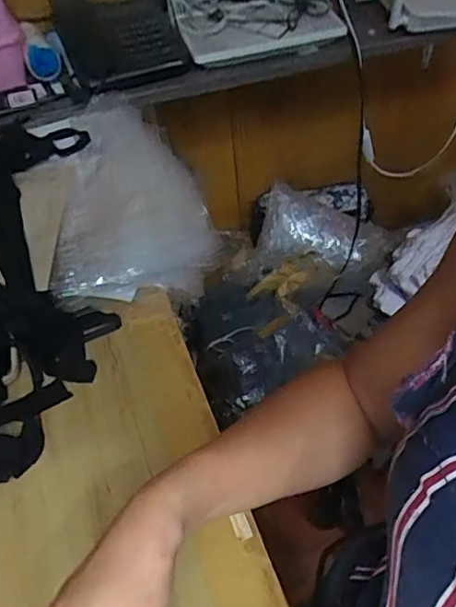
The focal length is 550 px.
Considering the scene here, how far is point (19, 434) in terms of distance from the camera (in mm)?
485

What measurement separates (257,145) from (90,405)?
71.2cm

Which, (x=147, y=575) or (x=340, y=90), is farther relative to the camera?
(x=340, y=90)

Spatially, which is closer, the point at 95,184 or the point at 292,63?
the point at 95,184

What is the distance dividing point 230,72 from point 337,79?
1.160 ft

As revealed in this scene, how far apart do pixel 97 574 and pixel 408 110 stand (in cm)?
105.7

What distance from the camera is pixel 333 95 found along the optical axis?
1.08 metres

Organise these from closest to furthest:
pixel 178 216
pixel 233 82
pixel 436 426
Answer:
pixel 436 426 → pixel 178 216 → pixel 233 82

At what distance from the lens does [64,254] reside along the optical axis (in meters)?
0.55

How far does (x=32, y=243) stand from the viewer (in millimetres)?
583

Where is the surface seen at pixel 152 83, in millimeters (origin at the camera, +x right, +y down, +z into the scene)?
(-100, -293, 777)

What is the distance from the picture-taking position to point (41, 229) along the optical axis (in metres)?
0.59

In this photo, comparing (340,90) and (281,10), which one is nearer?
(281,10)

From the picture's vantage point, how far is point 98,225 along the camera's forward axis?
1.898ft

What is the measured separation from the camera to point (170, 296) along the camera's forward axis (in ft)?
1.95

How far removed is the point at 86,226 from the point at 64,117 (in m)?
0.21

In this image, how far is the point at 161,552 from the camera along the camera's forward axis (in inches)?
10.62

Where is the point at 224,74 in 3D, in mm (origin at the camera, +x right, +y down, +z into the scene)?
(-3, -315, 796)

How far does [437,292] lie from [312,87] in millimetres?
853

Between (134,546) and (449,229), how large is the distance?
72.9 centimetres

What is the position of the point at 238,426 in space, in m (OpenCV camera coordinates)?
(0.007, 0.080, 0.347)

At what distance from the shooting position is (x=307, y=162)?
1130mm

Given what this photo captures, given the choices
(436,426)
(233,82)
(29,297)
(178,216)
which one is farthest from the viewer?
(233,82)
